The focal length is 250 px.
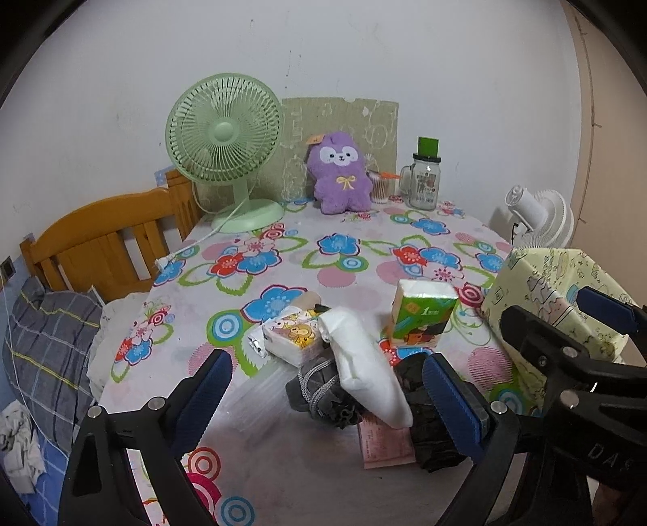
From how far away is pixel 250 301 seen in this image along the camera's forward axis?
1.031ft

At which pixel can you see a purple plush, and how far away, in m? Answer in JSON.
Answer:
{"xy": [340, 174], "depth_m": 0.528}

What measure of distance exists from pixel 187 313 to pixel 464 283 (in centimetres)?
39.6

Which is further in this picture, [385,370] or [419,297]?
[419,297]

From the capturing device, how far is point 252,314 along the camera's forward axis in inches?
11.49

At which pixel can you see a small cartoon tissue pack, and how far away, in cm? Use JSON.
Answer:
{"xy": [291, 336], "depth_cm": 20.7}

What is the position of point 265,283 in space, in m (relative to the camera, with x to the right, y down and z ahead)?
(-0.085, 0.001, 0.346)

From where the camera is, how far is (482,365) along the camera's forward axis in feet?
0.705

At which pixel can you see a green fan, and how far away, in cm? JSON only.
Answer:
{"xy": [225, 134], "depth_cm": 34.0}

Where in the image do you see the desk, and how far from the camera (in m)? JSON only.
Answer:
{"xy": [344, 259], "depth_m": 0.394}

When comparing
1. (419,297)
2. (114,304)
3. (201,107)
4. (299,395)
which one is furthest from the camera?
(114,304)

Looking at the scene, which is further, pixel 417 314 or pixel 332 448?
pixel 417 314

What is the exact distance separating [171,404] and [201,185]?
2.230 ft

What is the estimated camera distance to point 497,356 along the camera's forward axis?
220 mm

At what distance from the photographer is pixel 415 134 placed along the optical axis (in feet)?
1.979

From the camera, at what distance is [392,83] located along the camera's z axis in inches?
19.85

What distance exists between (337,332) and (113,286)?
897 mm

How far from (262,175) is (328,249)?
0.350 metres

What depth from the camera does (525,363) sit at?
7.20 inches

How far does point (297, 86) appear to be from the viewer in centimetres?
48.7

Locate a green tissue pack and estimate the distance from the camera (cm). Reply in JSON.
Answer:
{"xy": [423, 316], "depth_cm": 21.3}

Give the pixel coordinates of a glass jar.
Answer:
(425, 182)

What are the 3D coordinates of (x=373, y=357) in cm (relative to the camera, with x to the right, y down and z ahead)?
(3.1, 4.8, 15.4)
